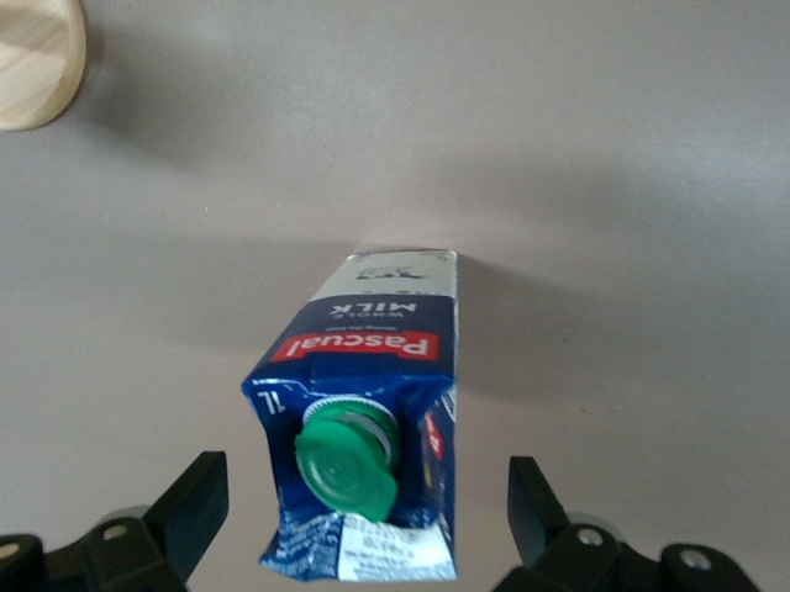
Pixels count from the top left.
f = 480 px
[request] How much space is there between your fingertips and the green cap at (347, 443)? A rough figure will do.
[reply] 4cm
